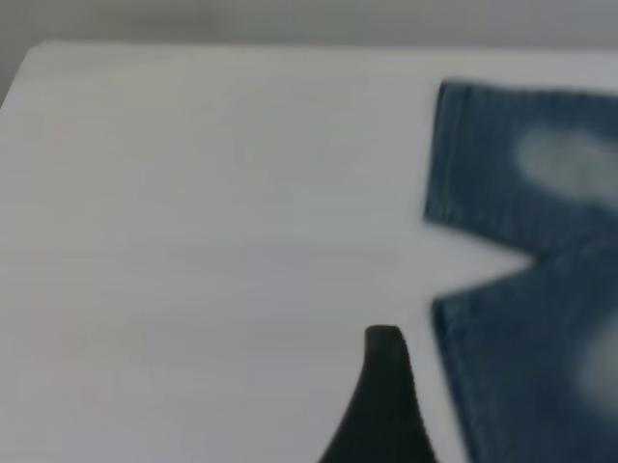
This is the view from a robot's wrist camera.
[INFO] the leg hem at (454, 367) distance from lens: 0.465 metres
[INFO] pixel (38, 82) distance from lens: 0.643 metres
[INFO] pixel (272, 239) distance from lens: 0.536 metres
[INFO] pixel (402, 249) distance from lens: 0.534 metres
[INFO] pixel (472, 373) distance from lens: 0.460 metres
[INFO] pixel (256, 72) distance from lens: 0.669 metres
